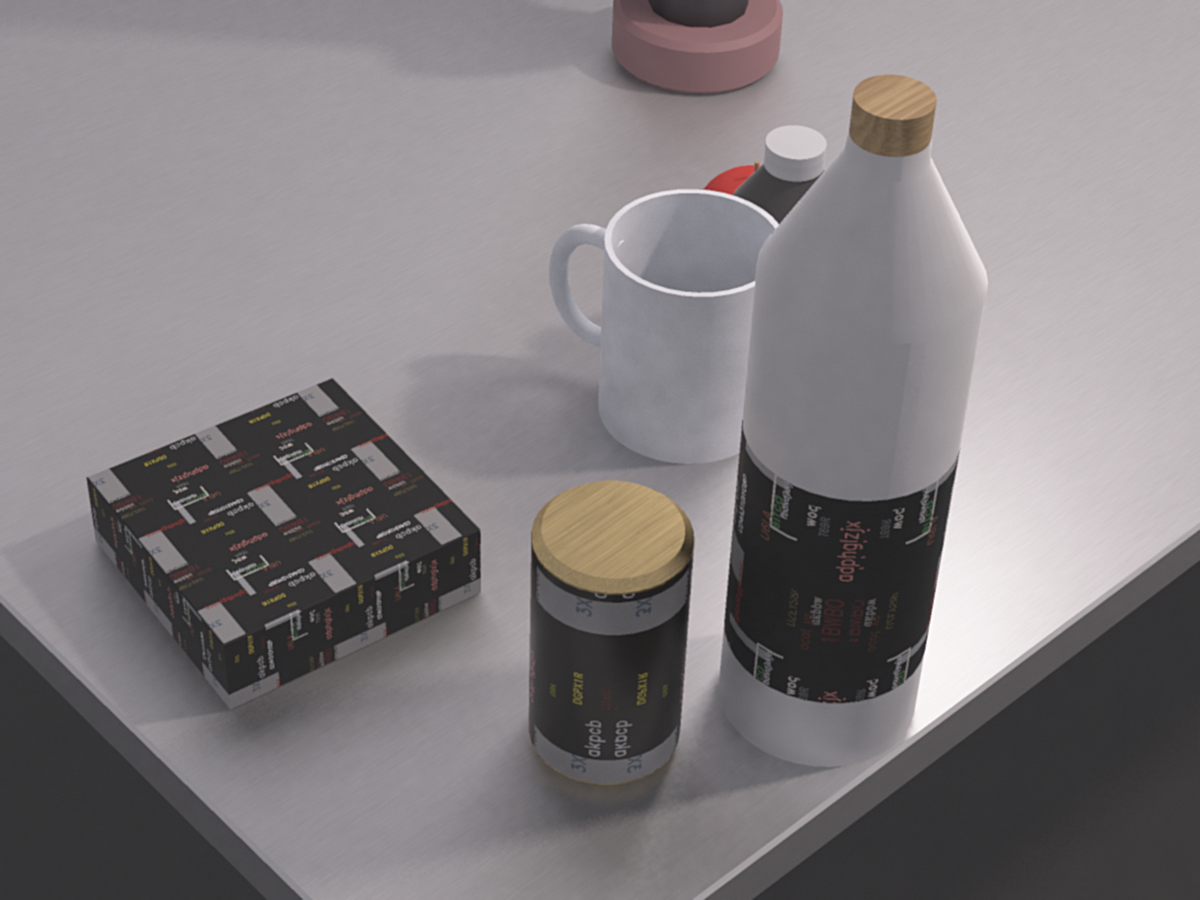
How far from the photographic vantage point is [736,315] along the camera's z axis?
1.11 m

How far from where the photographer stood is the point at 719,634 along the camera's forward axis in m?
1.07

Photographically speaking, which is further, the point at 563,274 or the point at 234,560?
the point at 563,274

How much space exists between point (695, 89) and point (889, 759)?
1.739 feet

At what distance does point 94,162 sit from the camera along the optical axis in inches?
52.90

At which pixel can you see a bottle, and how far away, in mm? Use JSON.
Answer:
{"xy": [850, 442], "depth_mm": 893}

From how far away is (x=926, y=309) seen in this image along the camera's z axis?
862mm

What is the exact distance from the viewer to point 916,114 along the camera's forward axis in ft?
2.74

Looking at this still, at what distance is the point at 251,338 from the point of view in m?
1.23

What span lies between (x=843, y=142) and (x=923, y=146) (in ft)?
1.78

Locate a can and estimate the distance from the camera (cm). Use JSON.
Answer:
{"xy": [608, 630], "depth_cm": 93.6}

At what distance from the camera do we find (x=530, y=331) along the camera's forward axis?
123.7 centimetres

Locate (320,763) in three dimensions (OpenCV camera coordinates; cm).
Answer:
(-12.0, 13.4, 100.7)

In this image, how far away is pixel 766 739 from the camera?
39.92 inches

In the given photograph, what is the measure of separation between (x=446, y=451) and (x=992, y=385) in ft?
0.94

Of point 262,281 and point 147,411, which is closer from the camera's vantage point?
point 147,411

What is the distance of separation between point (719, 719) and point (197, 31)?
64.2cm

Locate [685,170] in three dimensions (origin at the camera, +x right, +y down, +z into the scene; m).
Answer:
(0.049, -0.161, 1.355)

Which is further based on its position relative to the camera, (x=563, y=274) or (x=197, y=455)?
(x=563, y=274)
